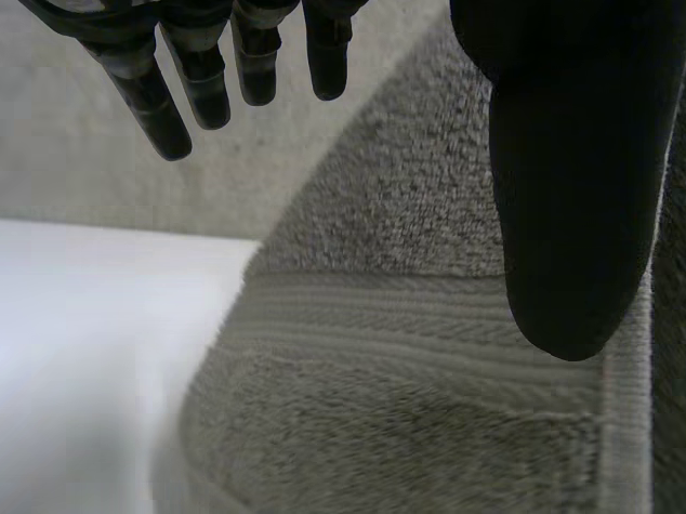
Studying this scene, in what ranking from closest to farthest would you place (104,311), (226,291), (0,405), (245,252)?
(0,405), (104,311), (226,291), (245,252)

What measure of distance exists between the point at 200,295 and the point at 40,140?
311mm

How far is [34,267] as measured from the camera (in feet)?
1.499

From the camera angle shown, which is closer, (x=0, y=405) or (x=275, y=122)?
(x=0, y=405)

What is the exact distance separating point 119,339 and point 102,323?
29 mm

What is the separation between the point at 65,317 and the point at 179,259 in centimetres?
19.9

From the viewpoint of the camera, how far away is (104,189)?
610mm

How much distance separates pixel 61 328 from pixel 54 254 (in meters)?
0.167

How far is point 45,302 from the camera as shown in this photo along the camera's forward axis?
0.403m

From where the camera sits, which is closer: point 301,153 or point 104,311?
point 104,311

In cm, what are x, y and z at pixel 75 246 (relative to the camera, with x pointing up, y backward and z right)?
(1.4, -54.0, -34.3)

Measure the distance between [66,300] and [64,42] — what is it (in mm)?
343

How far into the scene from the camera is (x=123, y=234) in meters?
0.620

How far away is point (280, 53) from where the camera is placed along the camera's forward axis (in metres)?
0.663

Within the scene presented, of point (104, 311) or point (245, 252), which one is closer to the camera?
point (104, 311)

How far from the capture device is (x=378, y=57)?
74.6 cm

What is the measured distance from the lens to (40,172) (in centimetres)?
56.6

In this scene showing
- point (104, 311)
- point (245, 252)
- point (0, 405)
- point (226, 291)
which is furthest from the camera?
point (245, 252)

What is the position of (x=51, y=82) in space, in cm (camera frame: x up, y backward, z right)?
(22.3, -54.0, -37.2)

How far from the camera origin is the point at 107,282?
0.465 m

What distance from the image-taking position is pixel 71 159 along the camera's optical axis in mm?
578

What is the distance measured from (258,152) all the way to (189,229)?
0.169 m

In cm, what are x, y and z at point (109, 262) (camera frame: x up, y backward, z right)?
(-0.7, -51.5, -28.4)
